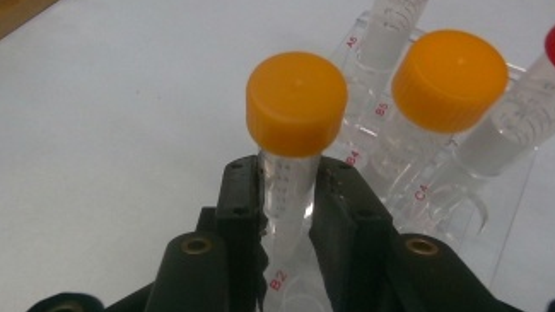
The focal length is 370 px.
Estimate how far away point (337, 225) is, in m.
0.08
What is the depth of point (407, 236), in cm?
7.4
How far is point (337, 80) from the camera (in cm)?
6.1
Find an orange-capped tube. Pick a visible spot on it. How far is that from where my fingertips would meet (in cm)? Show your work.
Where the fingertips would meet: pixel (279, 190), depth ≈ 11.2 cm
Orange-capped tube: pixel (451, 77), depth ≈ 7.5 cm
Ahead = object depth - fingertip depth = 7.5 - 11.2 = -3.7 cm
Right of the fingertips ≈ 3.2 cm
Down from the fingertips ≈ -2.5 cm
Straight-line distance = √(ahead² + right² + down²) = √((-3.7)² + 3.2² + (-2.5)²) = 5.5 cm
